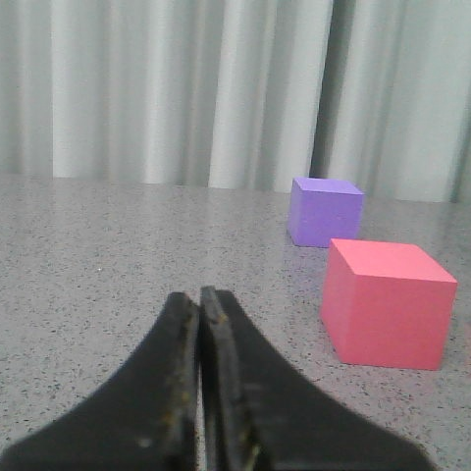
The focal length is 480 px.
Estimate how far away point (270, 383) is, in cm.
7.7
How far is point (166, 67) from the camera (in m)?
0.66
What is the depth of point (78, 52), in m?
0.67
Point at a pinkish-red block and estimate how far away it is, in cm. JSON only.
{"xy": [388, 293], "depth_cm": 28.2}
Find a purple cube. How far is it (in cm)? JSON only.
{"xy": [327, 206], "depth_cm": 47.5}
